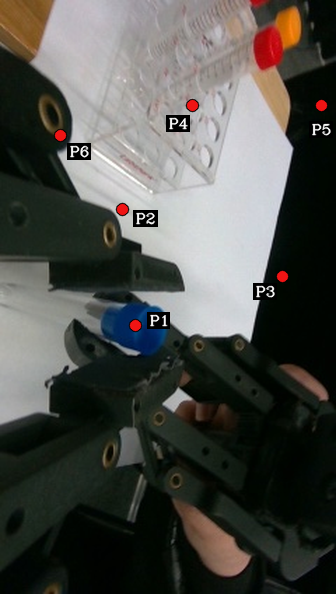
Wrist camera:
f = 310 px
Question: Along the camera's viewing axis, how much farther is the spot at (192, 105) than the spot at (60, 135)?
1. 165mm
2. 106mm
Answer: 1. 165mm

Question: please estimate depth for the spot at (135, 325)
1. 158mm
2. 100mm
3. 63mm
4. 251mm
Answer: 2. 100mm

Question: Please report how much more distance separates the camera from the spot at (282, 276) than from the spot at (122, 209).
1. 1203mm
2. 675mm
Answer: 2. 675mm

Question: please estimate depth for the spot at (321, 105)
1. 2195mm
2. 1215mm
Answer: 2. 1215mm

